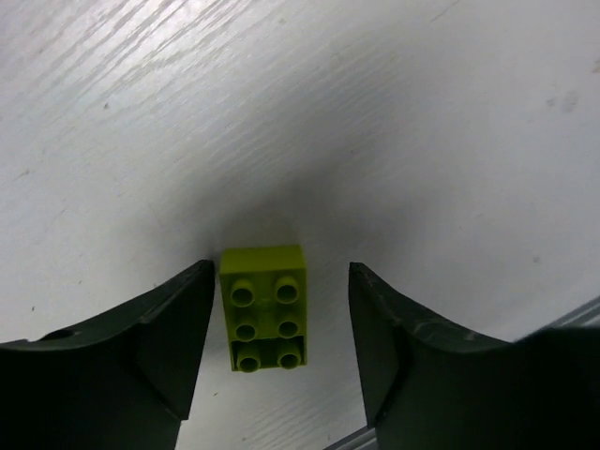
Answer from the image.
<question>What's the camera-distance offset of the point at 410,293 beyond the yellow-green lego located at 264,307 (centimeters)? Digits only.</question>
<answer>2.9</answer>
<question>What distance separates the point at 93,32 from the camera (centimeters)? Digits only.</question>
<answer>11.4</answer>
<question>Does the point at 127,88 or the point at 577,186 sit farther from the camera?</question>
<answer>point at 577,186</answer>
